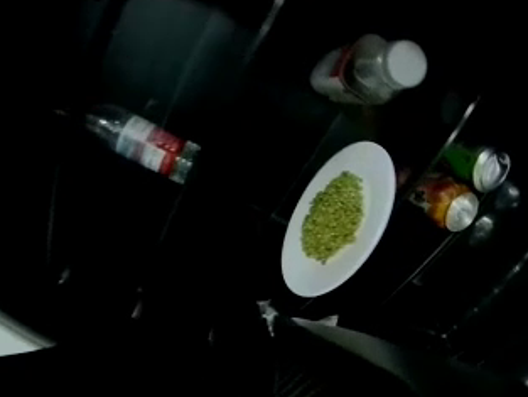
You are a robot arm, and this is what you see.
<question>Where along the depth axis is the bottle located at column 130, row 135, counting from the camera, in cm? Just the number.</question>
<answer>33.5</answer>
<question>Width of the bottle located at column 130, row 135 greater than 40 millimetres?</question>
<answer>Yes.</answer>
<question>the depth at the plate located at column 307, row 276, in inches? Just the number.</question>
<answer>8.4</answer>
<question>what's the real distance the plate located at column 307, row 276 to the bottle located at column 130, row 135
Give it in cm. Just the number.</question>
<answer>28.5</answer>
